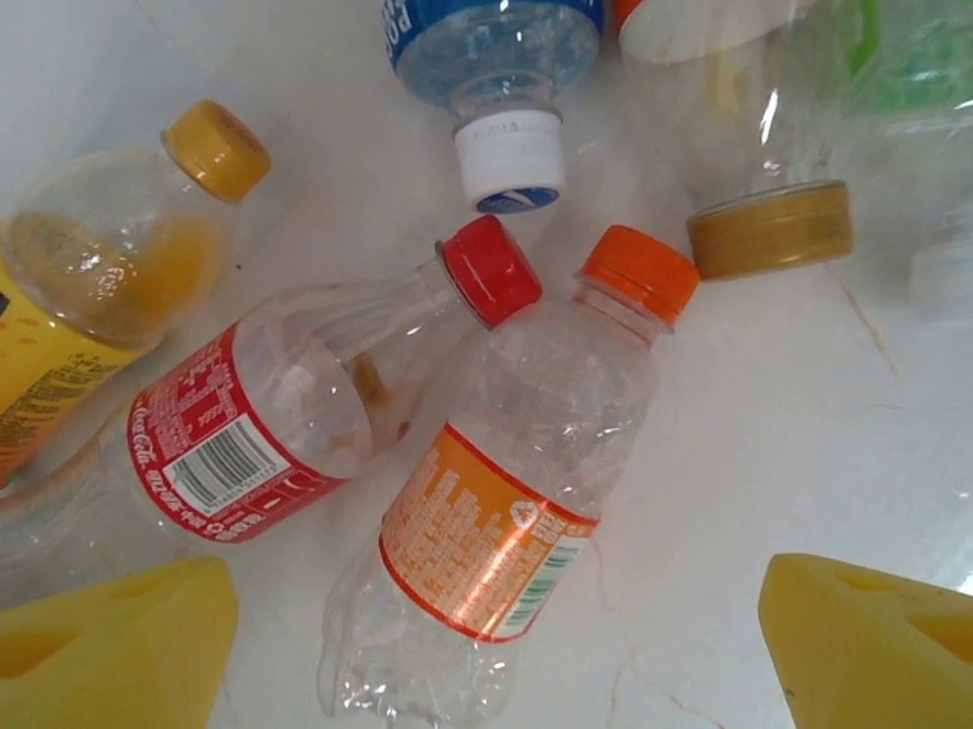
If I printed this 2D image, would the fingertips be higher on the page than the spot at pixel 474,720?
yes

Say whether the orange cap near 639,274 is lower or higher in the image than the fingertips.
higher

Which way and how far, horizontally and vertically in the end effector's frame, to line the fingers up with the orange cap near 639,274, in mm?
right: 38, up: 25

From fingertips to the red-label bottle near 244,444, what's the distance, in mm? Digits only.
100

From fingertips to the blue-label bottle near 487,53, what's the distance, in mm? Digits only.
133

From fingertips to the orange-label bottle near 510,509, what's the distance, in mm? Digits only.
54

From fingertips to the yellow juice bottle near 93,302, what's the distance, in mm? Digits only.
181

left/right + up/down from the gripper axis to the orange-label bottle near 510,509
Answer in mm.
right: 4, down: 24

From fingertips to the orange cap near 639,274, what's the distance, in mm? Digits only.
94

